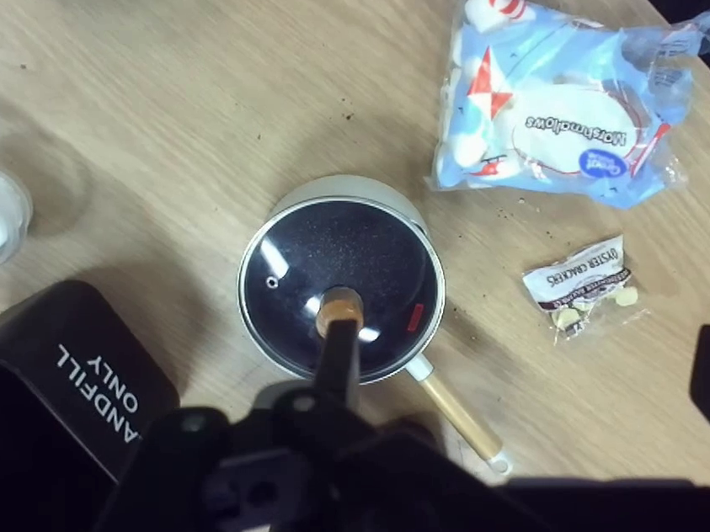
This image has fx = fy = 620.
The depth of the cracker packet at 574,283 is 58 centimeters.
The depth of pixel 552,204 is 56 centimeters.
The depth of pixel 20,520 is 53 centimeters.
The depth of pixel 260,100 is 54 centimeters.
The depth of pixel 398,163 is 55 centimeters.
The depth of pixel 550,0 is 49 centimeters.
